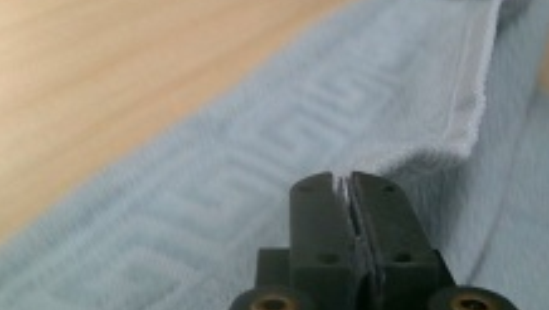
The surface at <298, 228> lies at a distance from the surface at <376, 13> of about 11 in.
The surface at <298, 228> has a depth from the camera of 4 in.
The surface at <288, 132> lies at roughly 10 in from the camera.
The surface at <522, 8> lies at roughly 11 in from the camera.
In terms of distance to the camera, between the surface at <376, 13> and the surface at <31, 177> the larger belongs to the surface at <376, 13>.
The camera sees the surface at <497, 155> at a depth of 11 in.
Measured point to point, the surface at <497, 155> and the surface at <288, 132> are 4 in apart.
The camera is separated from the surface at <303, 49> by 12 in.
